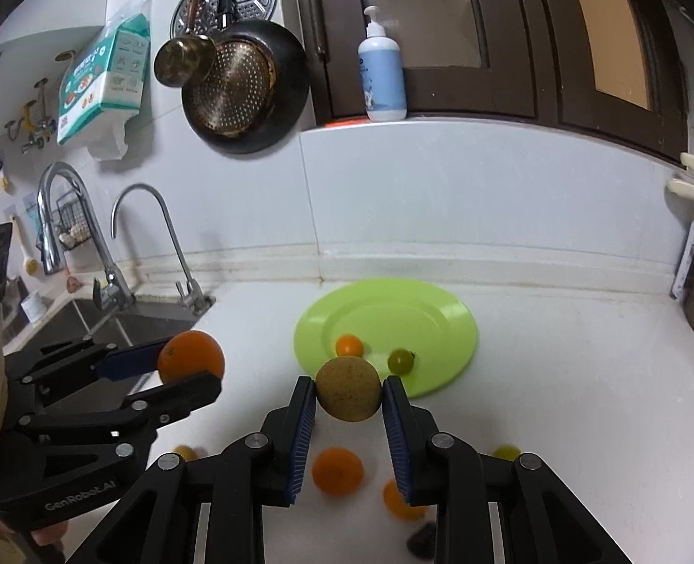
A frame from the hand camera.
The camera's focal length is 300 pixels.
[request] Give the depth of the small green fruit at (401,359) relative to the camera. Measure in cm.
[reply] 29 centimeters
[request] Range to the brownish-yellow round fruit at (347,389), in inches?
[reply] 4 inches
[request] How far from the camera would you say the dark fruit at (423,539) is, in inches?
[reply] 5 inches
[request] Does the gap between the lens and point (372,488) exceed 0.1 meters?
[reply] yes
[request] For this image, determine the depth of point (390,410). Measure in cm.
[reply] 9 centimeters
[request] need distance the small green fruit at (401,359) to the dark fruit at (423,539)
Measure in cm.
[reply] 18 centimeters
